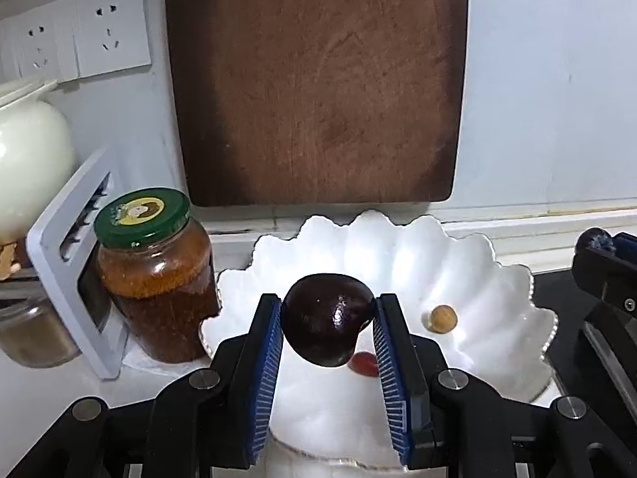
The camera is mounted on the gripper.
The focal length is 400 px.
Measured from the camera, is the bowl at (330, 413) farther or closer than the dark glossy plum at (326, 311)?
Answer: farther
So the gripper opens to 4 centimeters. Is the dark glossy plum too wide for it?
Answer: No
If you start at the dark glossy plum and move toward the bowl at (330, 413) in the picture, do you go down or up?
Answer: down
